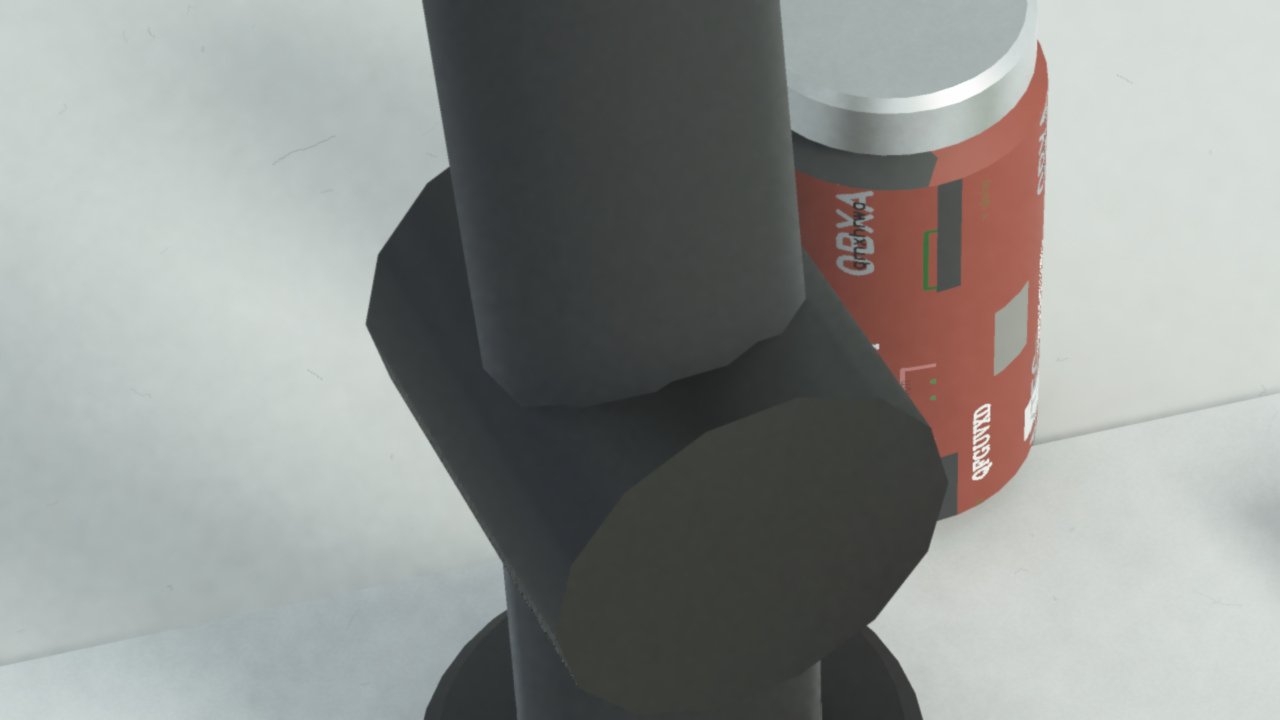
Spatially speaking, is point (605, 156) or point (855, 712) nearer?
point (605, 156)

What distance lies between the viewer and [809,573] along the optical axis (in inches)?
31.86

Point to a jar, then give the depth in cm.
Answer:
[931,206], 89.8 cm

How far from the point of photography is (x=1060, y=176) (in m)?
1.044

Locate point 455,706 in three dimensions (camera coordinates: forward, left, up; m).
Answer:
(0.902, 0.035, -0.066)

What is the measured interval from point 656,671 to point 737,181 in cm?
9.9

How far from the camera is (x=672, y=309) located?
76.6 cm

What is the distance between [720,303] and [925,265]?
5.81 inches

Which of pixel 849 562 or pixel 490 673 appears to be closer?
pixel 849 562

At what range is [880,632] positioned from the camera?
3.135ft

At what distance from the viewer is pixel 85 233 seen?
104.4 centimetres

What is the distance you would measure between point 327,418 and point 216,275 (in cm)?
5.0

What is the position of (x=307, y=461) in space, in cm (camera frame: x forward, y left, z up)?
(99.7, 7.0, -2.1)

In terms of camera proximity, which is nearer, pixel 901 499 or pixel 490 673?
pixel 901 499

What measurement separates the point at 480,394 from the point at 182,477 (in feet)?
0.675

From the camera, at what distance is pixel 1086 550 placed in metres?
0.968

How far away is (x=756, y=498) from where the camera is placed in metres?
0.788

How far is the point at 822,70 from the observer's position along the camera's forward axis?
0.888 metres
